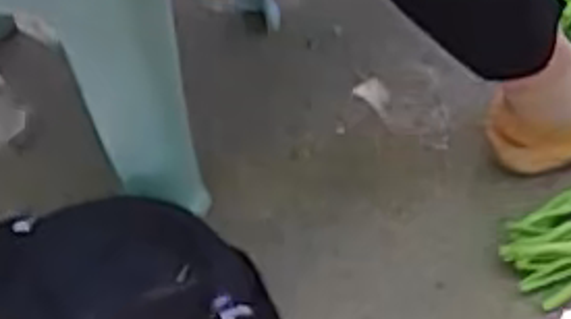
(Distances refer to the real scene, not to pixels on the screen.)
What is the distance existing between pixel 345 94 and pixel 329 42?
0.08m

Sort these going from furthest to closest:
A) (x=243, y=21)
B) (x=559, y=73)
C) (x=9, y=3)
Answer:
(x=243, y=21), (x=559, y=73), (x=9, y=3)

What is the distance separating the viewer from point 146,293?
3.430 feet

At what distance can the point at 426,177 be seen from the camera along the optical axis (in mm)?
1129

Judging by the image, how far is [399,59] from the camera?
4.049 ft

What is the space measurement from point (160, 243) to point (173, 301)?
2.03 inches

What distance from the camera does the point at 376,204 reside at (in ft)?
3.67

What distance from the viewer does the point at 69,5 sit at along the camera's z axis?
3.134 feet

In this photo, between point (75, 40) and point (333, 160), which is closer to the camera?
point (75, 40)

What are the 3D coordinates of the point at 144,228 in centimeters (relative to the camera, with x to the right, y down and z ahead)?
(-12.1, 6.0, 104.7)

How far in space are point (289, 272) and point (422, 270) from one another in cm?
12.2

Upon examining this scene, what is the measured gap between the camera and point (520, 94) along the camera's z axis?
1.05 metres

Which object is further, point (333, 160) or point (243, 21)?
point (243, 21)

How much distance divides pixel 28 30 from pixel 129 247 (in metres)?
0.40

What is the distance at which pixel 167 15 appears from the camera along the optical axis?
0.97 m

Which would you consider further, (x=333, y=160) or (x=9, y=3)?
(x=333, y=160)

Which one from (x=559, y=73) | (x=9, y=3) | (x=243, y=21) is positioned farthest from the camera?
(x=243, y=21)

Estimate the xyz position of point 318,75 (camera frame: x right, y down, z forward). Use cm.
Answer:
(3.6, -9.2, 127.8)

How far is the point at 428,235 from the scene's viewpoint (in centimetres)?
108.7

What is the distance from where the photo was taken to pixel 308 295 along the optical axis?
106.6cm

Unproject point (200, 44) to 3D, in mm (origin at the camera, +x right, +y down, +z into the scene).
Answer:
(-95, -131, 1345)

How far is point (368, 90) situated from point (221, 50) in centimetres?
20.1

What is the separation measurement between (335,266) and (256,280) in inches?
3.10
